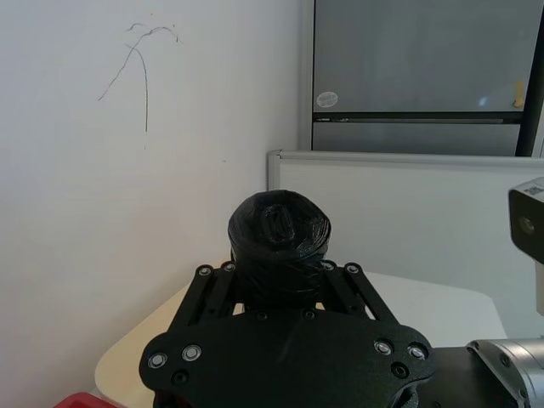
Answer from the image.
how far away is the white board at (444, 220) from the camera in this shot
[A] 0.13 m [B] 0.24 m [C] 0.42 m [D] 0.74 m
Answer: D
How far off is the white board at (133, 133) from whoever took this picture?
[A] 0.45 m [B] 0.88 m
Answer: A
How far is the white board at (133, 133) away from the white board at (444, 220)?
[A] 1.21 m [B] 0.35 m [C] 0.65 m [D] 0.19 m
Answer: C
